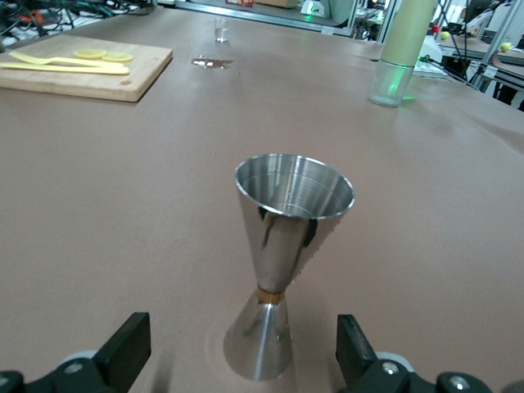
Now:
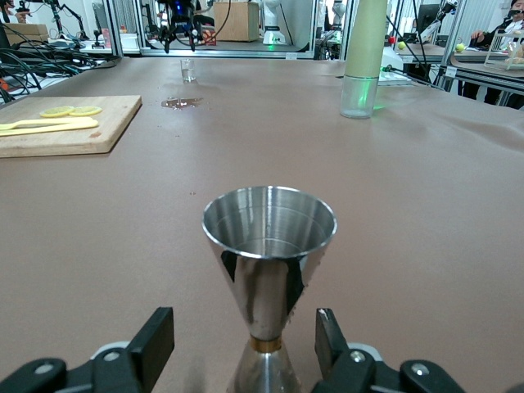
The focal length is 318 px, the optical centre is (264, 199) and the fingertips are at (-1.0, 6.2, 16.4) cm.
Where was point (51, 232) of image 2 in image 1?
[77, 171]
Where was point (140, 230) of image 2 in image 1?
[161, 181]
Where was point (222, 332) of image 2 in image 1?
[227, 284]
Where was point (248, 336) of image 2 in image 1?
[255, 287]
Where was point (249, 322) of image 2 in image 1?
[260, 272]
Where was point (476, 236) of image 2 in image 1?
[479, 238]
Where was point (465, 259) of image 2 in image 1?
[465, 258]
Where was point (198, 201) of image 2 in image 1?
[218, 162]
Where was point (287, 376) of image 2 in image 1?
[283, 328]
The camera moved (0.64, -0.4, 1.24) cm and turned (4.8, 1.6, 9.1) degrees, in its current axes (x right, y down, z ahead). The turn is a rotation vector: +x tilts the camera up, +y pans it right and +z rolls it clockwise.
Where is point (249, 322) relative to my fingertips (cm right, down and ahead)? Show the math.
Same point in image 1: (260, 272)
Lens distortion: small
Without the rotation = (260, 272) rotated by (-4.8, -1.6, -9.1) degrees = (265, 301)
Shift in y = 301 - 322 = -21 px
Pixels from centre = 301 - 199 = 102 px
Depth = (focal length * move down - pixels from centre * move ahead) / shift = (318 * (-0.4) - 102 * 1.24) / (-21) = (-127.2 - 126.48) / (-21) = -253.68 / (-21) = 12.1 cm
Right of the camera = (x - centre x) * depth / focal length = (249 - 264) * 12.1 / 318 = -0.6 cm
Down from the camera = (y - centre y) * depth / focal length = (322 - 199) * 12.1 / 318 = 4.7 cm
Offset = (right, down, depth) - fingertips = (-0.6, 4.7, 12.1) - (-1.0, 6.2, 16.4) = (0.4, -1.5, -4.3) cm
If I closed now, would that point be between the fingertips? no
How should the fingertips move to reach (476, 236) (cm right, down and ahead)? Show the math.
Same point in image 1: (479, 238)
Lens distortion: small
Without the rotation = (479, 238) rotated by (-4.8, -1.6, -9.1) degrees = (474, 231)
Shift in y = 231 - 236 = -5 px, too small to triangulate
Depth ~ 30.2 cm
Right of the camera ~ 20.3 cm
Down from the camera ~ 3.5 cm
Offset = (right, down, depth) - fingertips = (20.3, 3.5, 30.2) - (-1.0, 6.2, 16.4) = (21.3, -2.7, 13.8) cm
If I closed now, would that point be between the fingertips? no
